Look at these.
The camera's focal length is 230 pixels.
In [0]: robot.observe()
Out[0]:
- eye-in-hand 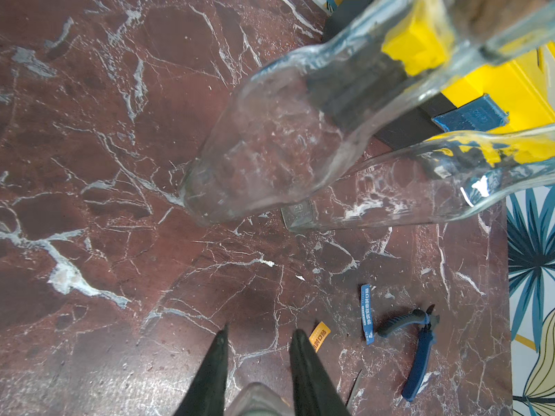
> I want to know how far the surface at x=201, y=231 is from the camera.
Approx. 25.3cm
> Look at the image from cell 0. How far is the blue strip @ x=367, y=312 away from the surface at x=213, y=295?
Approx. 24.5cm
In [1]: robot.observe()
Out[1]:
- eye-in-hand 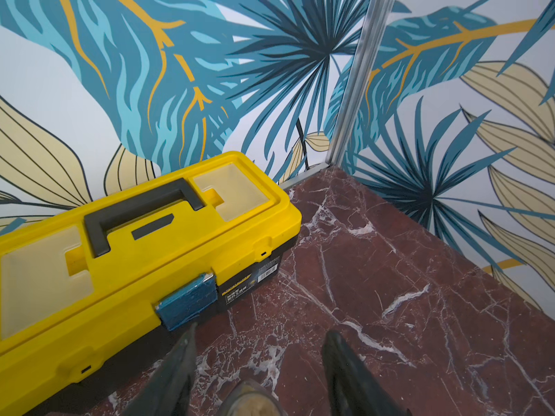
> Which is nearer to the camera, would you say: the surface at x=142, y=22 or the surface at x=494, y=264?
The surface at x=142, y=22
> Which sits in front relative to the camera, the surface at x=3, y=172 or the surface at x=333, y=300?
The surface at x=3, y=172
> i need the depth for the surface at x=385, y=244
Approx. 52.5cm
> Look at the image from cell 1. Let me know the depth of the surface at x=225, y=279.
Approx. 27.9cm
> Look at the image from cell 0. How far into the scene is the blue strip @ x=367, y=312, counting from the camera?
Approx. 37.0cm
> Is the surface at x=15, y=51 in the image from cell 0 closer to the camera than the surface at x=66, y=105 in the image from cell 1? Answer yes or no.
Yes
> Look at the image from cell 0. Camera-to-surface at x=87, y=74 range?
Approx. 21.2cm
